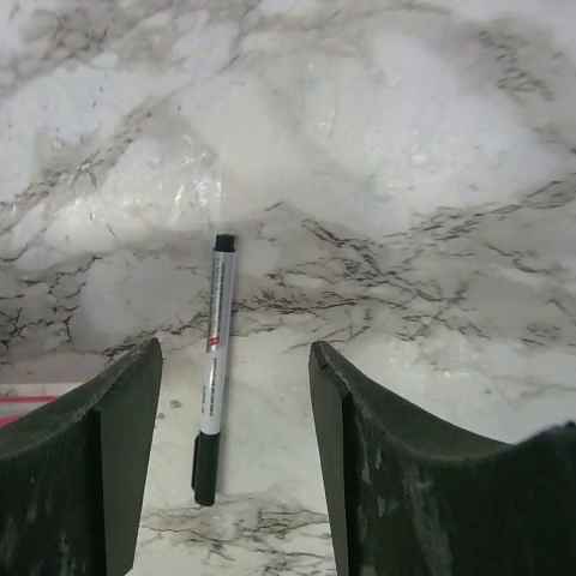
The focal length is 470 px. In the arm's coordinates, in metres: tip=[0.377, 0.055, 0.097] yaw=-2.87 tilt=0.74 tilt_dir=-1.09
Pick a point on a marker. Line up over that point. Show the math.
Marker: at (222, 267)
Spot straight below the gripper: (272, 306)
Error right in the image ≈ -0.024 m
Error up in the image ≈ 0.019 m
Image right, in the arm's axes = (cos(yaw), sin(yaw)) = (cos(-2.87), sin(-2.87)) = (-0.963, -0.268)
Image up, in the arm's axes = (-sin(yaw), cos(yaw)) = (0.268, -0.963)
Move = error right × image right + error up × image up = -0.024 × (-0.963, -0.268) + 0.019 × (0.268, -0.963) = (0.028, -0.012) m
Goal = tip + move = (0.377, 0.055) + (0.028, -0.012) = (0.405, 0.043) m
Distance to move = √(0.028² + (-0.012)²) = 0.030 m
Lined up already (within 0.02 m)? 0.030 ≥ 0.02, so no
